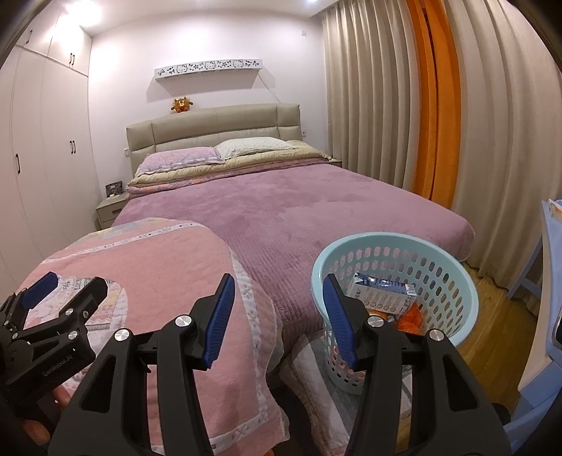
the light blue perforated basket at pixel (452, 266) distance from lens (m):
0.28
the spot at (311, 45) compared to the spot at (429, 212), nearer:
spot at (429, 212)
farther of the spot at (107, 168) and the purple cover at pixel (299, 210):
spot at (107, 168)
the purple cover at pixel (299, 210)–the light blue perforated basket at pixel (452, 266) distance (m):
0.70
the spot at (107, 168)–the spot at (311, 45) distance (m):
2.84
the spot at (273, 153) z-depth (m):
1.71
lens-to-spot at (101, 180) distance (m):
1.74
